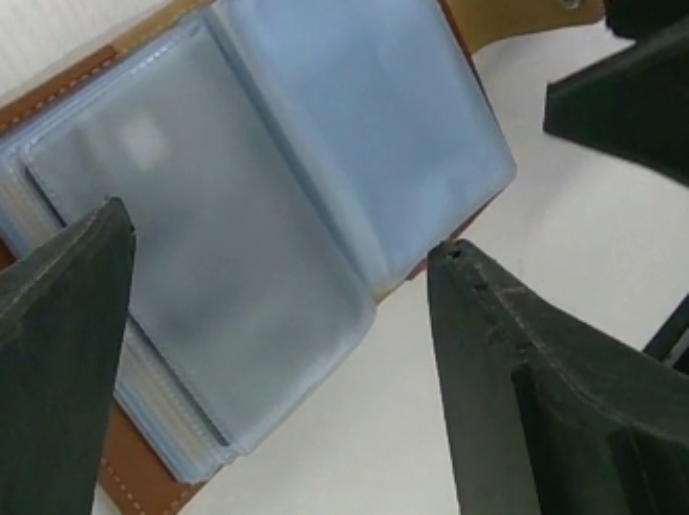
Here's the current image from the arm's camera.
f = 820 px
Measured from the fingertips, the wallet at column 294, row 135 is 6 cm away.
